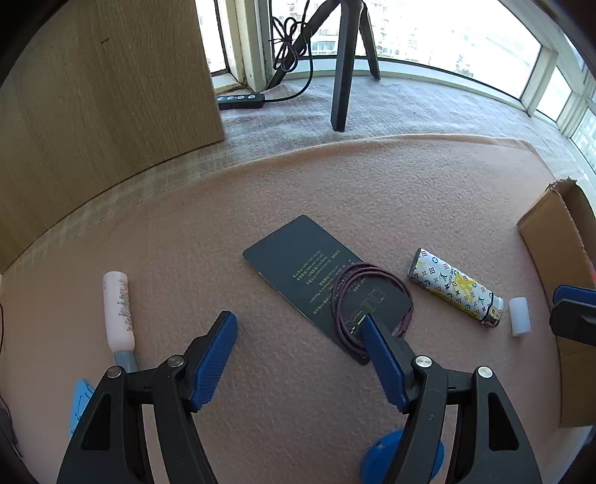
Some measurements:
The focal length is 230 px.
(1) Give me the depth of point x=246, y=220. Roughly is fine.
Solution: Approximately 16 cm.
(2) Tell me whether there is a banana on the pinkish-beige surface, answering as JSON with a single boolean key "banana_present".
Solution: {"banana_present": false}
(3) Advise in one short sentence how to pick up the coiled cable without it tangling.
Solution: Grip all the loops of the coil together and lift it slowly straight up.
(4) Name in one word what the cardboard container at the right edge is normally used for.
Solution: Storage
